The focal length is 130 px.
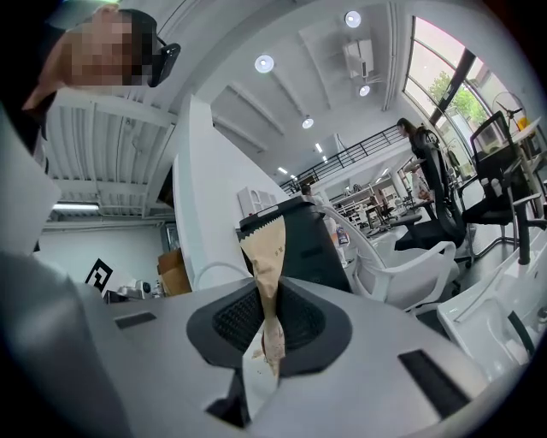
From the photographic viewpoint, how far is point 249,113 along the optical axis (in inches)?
164.83

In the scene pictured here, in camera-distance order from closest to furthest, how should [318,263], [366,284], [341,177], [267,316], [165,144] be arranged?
[267,316] → [366,284] → [318,263] → [165,144] → [341,177]

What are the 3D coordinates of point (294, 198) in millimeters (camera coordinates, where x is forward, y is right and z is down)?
(693, 109, -91)

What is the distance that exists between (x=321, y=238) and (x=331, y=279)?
0.777ft

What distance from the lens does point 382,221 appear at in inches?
133.28

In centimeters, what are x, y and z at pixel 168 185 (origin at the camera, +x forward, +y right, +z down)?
(202.8, -200.1, -57.6)

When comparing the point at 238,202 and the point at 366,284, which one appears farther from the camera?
the point at 238,202

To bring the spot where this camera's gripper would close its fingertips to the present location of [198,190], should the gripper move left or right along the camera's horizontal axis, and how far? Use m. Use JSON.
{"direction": "left", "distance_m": 0.418}

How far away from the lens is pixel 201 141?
0.794 metres

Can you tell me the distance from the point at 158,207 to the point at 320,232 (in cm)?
351.1

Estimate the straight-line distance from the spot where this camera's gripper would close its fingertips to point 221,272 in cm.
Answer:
60.8

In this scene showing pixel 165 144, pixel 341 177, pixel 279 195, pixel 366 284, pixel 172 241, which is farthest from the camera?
pixel 341 177

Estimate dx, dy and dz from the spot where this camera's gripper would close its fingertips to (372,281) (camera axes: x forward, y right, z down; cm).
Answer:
(34.0, 43.0, 23.0)

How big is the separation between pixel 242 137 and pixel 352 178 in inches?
196.16

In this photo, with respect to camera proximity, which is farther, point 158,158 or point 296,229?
point 158,158

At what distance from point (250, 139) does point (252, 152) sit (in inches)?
31.35

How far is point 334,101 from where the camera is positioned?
12.670 ft

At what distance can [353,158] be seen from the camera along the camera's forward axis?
447.3cm

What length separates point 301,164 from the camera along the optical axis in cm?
598.6

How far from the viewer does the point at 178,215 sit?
1358 mm

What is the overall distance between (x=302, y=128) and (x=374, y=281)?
20.060 feet

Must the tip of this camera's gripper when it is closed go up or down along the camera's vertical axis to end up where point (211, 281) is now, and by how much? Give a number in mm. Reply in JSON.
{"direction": "down", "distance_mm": 272}

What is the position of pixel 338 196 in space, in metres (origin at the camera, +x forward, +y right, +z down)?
(5.525, 2.903, -0.878)

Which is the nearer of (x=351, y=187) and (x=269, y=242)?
(x=269, y=242)

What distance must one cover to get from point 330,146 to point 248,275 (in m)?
6.488

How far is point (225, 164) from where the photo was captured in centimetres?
236.1

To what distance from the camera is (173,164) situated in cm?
152.5
